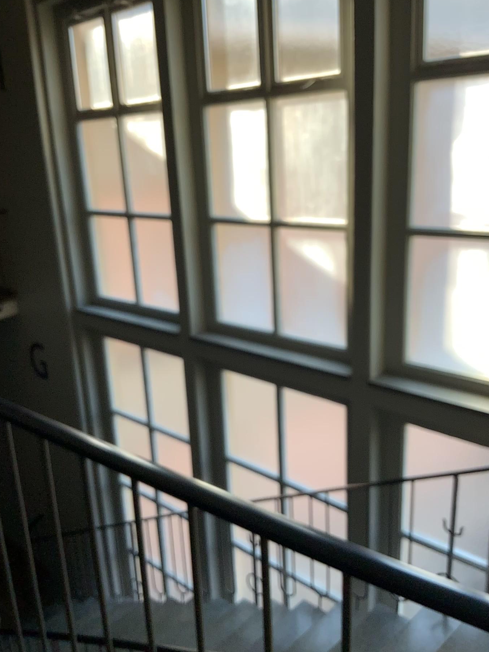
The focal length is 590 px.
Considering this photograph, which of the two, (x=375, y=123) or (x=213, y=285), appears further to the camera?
(x=213, y=285)

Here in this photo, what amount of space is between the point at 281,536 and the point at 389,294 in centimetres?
292

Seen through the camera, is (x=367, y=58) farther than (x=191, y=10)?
No

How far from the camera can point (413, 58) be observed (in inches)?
124

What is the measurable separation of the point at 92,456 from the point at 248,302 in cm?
349

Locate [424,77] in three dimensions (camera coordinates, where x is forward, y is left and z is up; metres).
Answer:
(3.13, -0.96, 1.33)

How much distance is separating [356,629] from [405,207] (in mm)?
2531

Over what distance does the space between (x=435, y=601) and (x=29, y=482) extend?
98 cm

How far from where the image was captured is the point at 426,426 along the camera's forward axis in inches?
137

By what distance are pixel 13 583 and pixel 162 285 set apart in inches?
140

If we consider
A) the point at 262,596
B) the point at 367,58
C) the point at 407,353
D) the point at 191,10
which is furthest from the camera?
the point at 191,10

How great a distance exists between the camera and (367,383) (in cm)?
369

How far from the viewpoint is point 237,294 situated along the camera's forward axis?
15.2 ft

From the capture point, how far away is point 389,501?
3.86 m

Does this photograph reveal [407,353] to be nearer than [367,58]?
No

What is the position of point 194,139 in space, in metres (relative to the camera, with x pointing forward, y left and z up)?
(4.39, 0.37, 1.39)

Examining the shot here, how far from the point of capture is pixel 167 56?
4.24 m

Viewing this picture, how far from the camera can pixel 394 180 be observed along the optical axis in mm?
3388

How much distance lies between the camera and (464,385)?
3423 millimetres

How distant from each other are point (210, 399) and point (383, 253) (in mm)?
2090

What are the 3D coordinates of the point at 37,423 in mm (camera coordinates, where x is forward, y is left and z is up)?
(1260, 441, -208)

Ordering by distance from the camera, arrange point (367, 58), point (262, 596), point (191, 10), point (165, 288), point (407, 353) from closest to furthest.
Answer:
1. point (262, 596)
2. point (367, 58)
3. point (407, 353)
4. point (191, 10)
5. point (165, 288)

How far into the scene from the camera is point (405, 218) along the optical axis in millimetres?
3464
